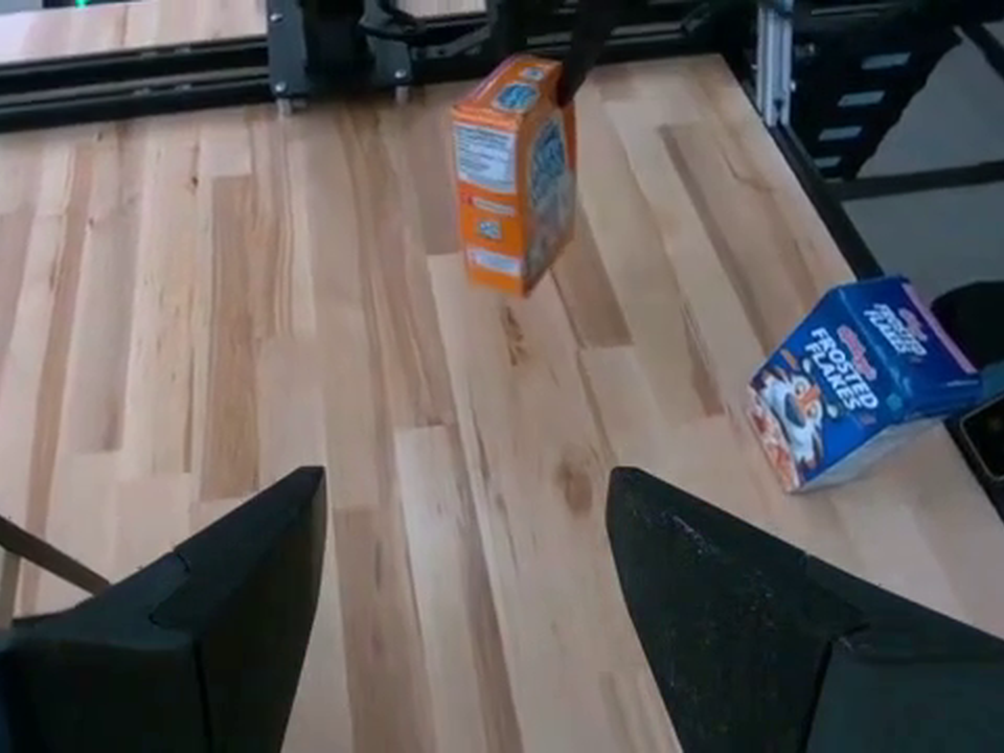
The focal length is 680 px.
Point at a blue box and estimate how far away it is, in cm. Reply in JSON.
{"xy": [866, 375], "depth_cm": 34.0}
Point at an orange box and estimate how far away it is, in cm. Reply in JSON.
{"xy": [515, 132], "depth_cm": 33.7}
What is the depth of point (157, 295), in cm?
51.1
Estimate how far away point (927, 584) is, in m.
0.39
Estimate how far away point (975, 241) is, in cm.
165.6
